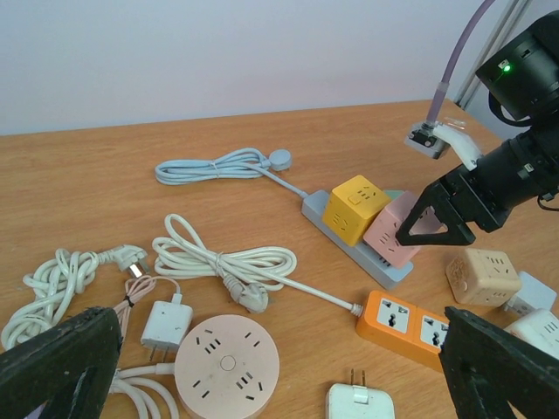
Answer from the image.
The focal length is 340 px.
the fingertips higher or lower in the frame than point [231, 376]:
Higher
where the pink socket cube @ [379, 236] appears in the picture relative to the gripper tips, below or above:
Above
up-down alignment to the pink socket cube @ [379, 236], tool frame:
Down 13.5cm
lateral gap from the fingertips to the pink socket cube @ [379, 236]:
Right 11.6cm
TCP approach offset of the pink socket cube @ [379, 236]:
27.9cm
